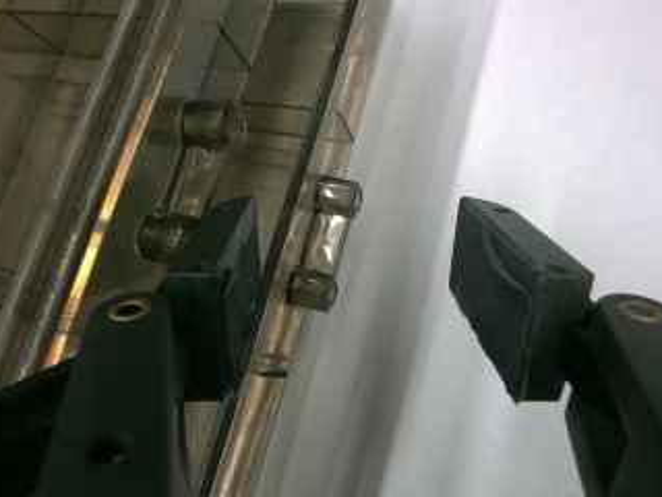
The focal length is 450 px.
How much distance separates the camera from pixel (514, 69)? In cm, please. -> 17.0 cm
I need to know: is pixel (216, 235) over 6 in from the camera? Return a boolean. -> False
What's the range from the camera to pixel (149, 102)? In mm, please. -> 82 mm
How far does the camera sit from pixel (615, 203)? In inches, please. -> 5.9 in
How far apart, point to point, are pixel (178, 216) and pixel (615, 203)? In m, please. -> 0.139 m
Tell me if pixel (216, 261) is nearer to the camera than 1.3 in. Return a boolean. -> False
